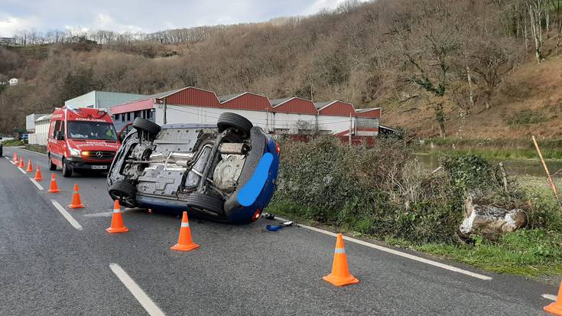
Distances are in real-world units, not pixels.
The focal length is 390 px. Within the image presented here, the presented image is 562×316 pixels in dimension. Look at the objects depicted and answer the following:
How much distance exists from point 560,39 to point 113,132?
50.6m

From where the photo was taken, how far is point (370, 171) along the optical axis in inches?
301

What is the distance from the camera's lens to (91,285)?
425cm

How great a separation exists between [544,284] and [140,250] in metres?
5.13

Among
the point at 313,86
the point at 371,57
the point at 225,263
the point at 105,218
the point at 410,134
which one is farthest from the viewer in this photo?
the point at 313,86

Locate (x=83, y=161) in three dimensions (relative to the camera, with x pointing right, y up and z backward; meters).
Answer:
(-7.44, -0.12, -14.78)

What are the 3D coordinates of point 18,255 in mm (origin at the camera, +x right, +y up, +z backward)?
(-3596, -1332, -5371)

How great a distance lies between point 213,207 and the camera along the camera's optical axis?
6.48 metres

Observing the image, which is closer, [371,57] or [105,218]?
[105,218]

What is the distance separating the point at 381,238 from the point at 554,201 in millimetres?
2855

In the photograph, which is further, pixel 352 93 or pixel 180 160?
pixel 352 93

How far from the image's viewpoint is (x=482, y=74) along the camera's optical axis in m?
42.1

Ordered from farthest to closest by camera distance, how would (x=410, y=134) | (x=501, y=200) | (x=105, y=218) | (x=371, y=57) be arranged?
(x=371, y=57) > (x=410, y=134) > (x=105, y=218) > (x=501, y=200)

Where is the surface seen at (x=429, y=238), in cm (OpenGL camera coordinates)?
(235, -127, -620)

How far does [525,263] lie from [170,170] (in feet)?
20.1

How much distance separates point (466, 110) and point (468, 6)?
37.2m

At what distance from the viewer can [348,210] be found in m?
7.47

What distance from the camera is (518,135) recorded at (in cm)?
3403

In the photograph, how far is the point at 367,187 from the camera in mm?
7496

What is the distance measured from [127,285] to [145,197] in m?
3.76

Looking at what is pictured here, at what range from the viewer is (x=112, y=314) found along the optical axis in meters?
3.58

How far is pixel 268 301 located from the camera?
3.85 metres

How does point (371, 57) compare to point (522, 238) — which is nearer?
point (522, 238)
